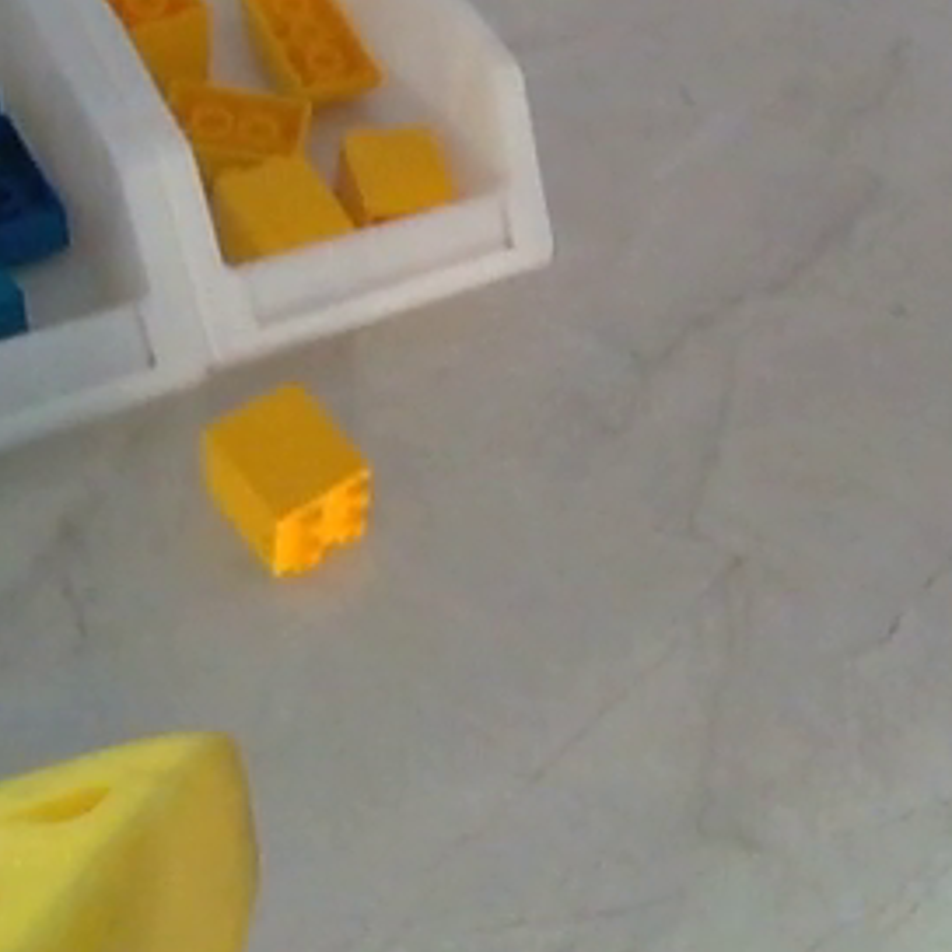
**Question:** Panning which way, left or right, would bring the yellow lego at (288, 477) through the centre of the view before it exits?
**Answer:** left

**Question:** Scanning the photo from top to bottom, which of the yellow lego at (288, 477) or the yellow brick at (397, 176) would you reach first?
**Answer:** the yellow brick

